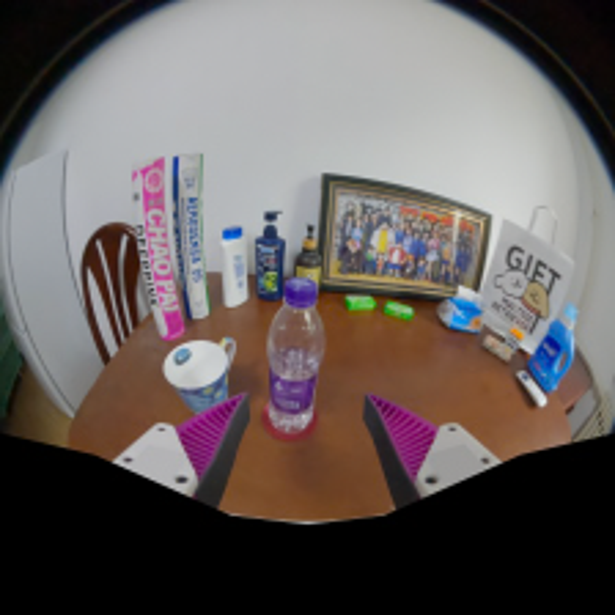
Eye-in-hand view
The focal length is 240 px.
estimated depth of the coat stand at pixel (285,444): No coat stand visible.
lens-to-dark bottle at pixel (270,256) distance: 58.5 cm.
spatial distance point (308,119) to point (443,341): 73.2 cm.
the white cup or point (391,166) nearer camera: The white cup.
camera range to point (234,179): 63.4 cm.
pixel of the round wooden worktop: (413,352)
